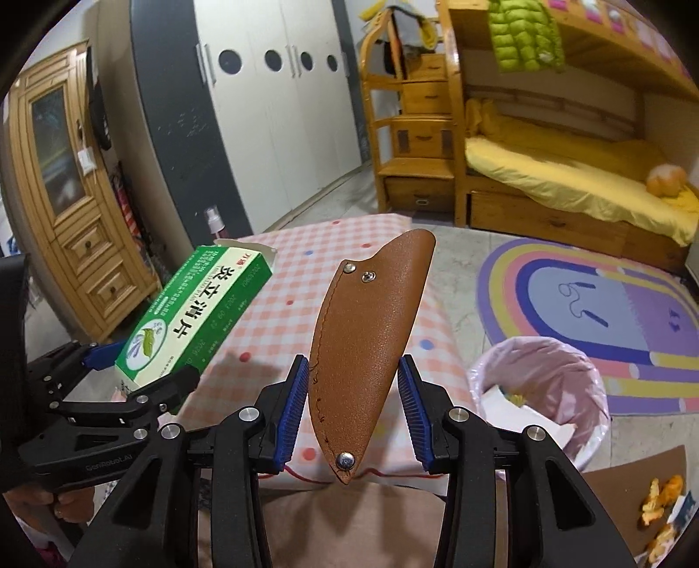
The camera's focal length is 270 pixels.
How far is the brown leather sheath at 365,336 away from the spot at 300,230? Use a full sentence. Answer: Going straight from the brown leather sheath at 365,336 to the spot at 300,230 covers 450 millimetres.
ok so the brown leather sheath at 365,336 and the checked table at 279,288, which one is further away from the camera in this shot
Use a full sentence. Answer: From the camera's viewpoint, the farther of the brown leather sheath at 365,336 and the checked table at 279,288 is the checked table.
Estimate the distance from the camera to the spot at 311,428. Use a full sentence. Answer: Seen from the camera, the spot at 311,428 lies at a depth of 213 millimetres.
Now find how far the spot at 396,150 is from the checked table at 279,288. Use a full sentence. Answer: The spot at 396,150 lies at a distance from the checked table at 279,288 of about 1474 millimetres.
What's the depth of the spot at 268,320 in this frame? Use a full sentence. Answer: Judging by eye, the spot at 268,320 is 334 millimetres from the camera.
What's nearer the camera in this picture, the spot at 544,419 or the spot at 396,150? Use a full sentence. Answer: Of the spot at 544,419 and the spot at 396,150, the one in front from the camera's view is the spot at 544,419.
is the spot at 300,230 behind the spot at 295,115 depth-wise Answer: no
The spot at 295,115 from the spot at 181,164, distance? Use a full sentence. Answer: The spot at 181,164 lies at a distance from the spot at 295,115 of about 925 millimetres.
